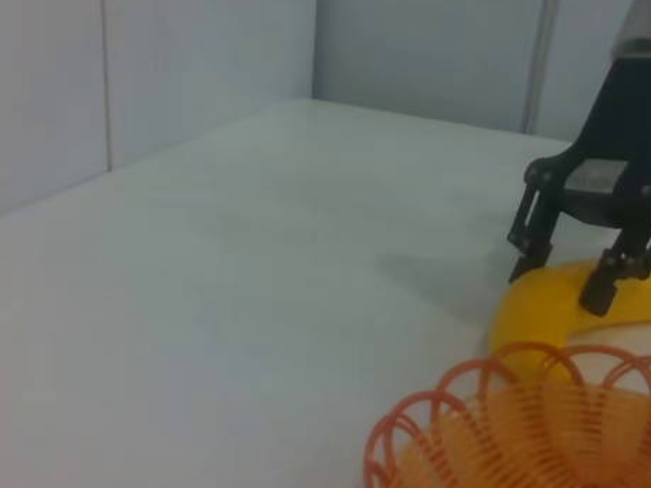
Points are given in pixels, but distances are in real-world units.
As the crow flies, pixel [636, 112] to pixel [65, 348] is 317mm.
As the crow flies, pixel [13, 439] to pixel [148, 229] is 236mm.
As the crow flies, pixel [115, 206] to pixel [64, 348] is 200mm.
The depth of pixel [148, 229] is 576mm.
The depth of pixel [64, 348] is 428mm.
